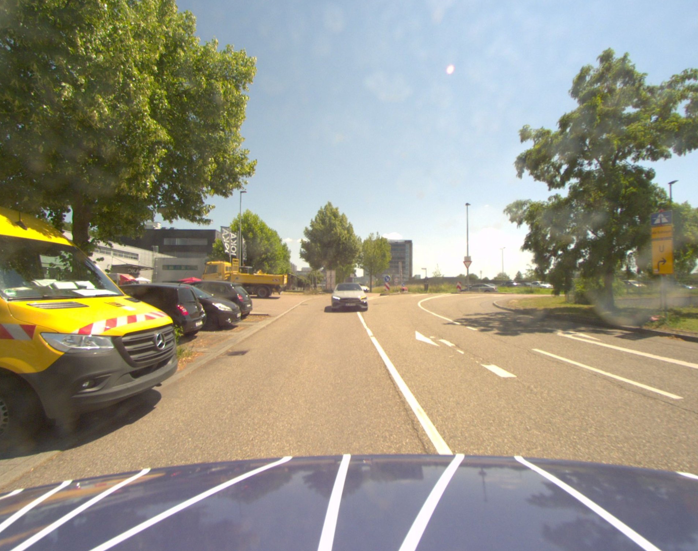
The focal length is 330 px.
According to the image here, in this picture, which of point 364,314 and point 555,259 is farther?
point 364,314

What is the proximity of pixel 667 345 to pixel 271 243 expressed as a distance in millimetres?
42205

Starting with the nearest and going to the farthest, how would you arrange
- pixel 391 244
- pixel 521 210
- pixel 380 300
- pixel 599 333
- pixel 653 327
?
1. pixel 653 327
2. pixel 599 333
3. pixel 521 210
4. pixel 380 300
5. pixel 391 244

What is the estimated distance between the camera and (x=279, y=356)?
7.76 m

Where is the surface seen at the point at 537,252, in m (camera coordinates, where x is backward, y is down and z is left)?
(-14.06, -0.95, -7.83)

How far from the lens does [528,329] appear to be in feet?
37.0

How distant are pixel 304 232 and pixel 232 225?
12285 millimetres

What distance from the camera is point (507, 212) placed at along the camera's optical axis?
14.9 metres

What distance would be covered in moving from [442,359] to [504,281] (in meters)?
80.0

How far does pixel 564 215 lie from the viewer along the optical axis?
13.0 metres

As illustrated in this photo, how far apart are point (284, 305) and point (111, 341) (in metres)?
18.0

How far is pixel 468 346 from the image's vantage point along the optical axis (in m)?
8.62

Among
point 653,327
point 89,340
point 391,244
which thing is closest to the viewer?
point 89,340

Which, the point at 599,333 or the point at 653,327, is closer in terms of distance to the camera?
the point at 653,327

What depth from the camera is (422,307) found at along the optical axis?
1941 centimetres

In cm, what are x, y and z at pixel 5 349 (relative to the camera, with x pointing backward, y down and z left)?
(-295, 67, 309)

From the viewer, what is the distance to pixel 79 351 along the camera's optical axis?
10.4ft

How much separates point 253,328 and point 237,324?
0.87m

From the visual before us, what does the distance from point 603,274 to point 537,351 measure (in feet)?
17.8

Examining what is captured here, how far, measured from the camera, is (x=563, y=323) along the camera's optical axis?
11556 mm

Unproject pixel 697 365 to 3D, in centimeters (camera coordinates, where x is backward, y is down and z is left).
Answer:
(-639, 173, -666)

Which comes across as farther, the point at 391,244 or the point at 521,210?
the point at 391,244

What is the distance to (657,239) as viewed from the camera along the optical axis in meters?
8.71
